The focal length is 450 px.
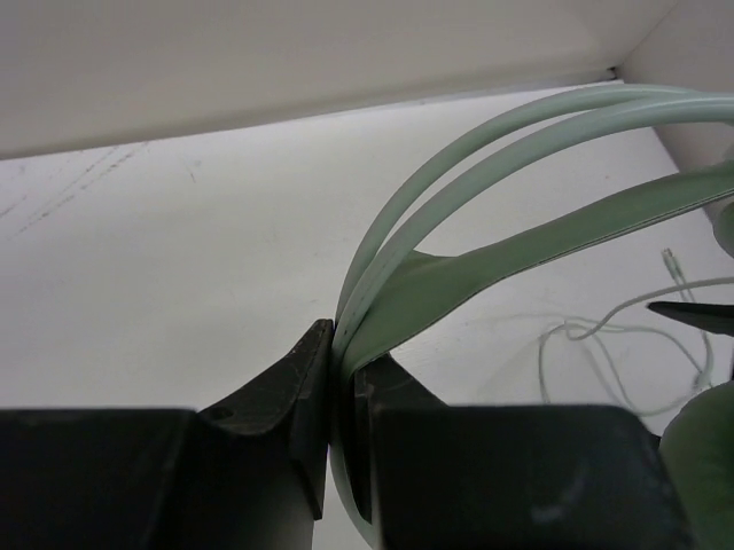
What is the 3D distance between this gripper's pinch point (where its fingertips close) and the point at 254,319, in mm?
410

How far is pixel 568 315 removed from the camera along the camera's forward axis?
63.5 cm

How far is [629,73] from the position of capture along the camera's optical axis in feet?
2.905

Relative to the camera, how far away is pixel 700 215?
768 mm

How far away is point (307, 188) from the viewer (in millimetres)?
616

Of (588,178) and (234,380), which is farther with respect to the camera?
(588,178)

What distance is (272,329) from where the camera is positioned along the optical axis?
1.762 ft

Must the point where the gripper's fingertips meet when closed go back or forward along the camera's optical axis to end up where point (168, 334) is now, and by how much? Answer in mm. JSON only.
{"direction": "forward", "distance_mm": 359}

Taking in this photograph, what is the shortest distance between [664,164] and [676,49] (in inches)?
8.19

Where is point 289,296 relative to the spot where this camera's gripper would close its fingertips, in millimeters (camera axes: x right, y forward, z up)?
(-94, 407, -2)

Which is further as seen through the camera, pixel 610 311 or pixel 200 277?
pixel 610 311

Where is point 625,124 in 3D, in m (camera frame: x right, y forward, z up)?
(0.062, 0.108, 0.038)

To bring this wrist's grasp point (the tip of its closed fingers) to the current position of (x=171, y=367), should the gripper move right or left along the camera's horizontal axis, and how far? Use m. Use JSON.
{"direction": "left", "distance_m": 0.215}

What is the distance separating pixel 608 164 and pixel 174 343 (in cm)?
73.2

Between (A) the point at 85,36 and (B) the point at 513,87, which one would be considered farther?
(B) the point at 513,87

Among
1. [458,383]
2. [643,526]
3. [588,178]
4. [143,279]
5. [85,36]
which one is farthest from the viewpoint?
[588,178]

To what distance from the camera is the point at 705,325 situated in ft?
1.044

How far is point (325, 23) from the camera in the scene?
535 mm

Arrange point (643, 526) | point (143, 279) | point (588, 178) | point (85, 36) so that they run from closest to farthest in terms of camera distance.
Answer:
1. point (643, 526)
2. point (85, 36)
3. point (143, 279)
4. point (588, 178)

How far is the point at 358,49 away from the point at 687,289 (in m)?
0.614

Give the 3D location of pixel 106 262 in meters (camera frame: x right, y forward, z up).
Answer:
(-0.309, 0.521, 0.022)

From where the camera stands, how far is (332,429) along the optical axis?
0.112 m

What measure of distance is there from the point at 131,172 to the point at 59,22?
0.595 feet

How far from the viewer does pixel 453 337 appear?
0.585m

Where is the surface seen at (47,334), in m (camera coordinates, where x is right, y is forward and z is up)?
(-0.350, 0.481, -0.057)

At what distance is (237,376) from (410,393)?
1.511 ft

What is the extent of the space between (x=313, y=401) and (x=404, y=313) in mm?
34
